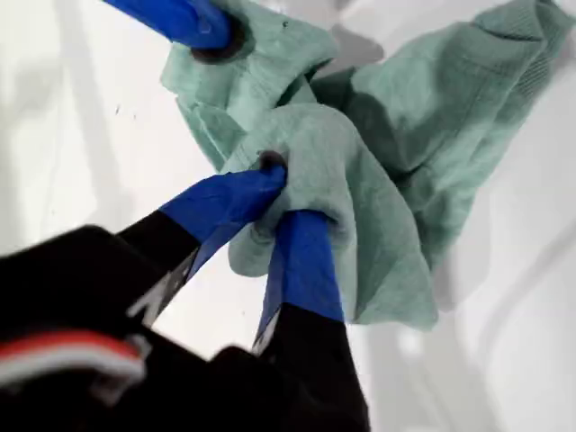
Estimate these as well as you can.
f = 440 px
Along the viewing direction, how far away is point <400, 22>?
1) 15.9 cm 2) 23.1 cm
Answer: 2
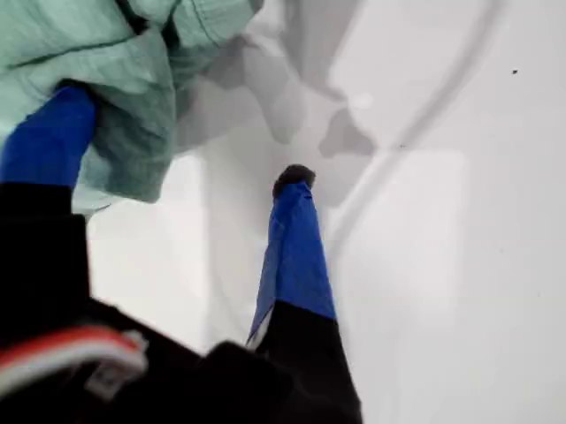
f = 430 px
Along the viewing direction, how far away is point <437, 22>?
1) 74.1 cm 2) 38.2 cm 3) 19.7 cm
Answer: 3
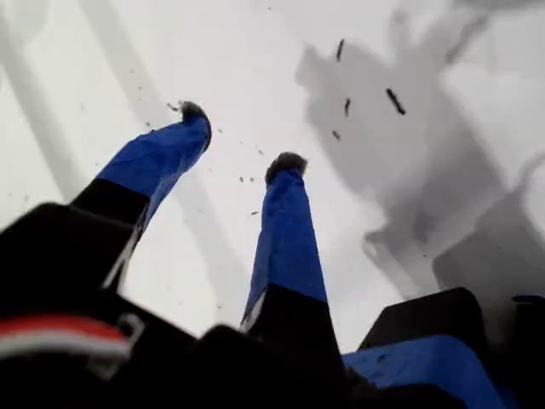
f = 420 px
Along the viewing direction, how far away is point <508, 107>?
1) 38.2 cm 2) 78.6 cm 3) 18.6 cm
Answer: 3
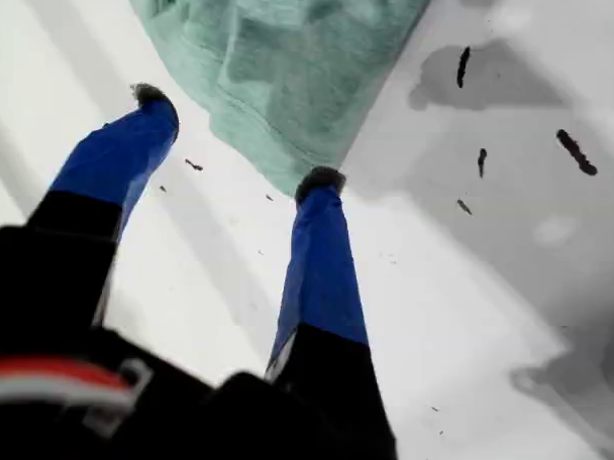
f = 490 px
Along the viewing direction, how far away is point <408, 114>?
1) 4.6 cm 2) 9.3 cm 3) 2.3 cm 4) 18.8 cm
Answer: 4
